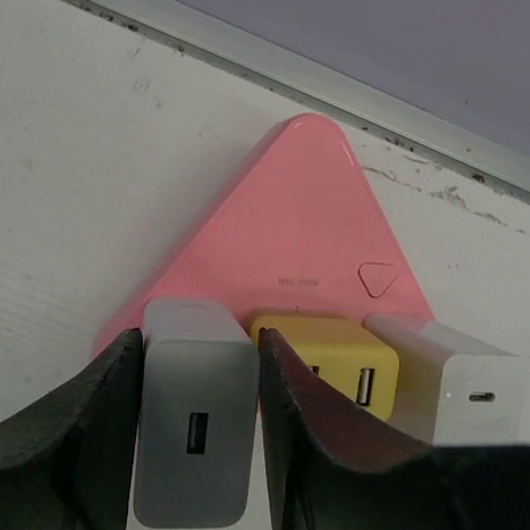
From the camera's viewpoint, would 'go right of the pink triangular socket' be a good hint for finding the white plug located at (x=455, y=382)? yes
If the grey plug located at (x=194, y=428) and the yellow plug located at (x=323, y=356) swapped places, would the grey plug located at (x=194, y=428) end up farther right in the picture? yes
Would a coin placed midway between the white plug located at (x=455, y=382) and the yellow plug located at (x=323, y=356) be on the left of the yellow plug located at (x=323, y=356) in the photo? no
Would the grey plug located at (x=194, y=428) need a longer hook than the pink triangular socket to pull it in to the camera? no
Suppose the pink triangular socket and the grey plug located at (x=194, y=428) traded spots. Would the pink triangular socket then be nearer the camera than the grey plug located at (x=194, y=428)? yes
If this photo were flipped top-to-bottom, would the pink triangular socket appear to the right or left of the grey plug located at (x=194, y=428)? right
